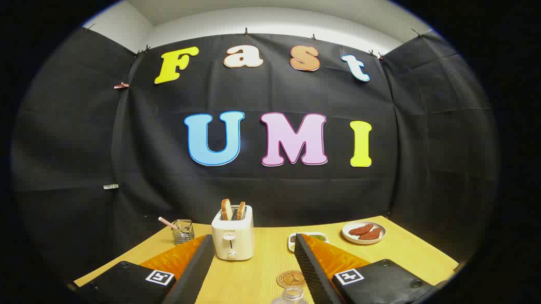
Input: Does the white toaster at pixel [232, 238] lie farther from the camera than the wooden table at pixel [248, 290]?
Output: Yes
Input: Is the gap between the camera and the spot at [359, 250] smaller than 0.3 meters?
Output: No
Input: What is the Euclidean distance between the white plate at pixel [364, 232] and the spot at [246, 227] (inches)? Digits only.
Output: 19.7
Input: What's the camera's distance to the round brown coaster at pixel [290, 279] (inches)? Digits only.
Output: 12.7
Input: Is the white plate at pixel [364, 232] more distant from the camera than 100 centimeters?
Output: No
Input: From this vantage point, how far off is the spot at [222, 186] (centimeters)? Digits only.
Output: 77.4
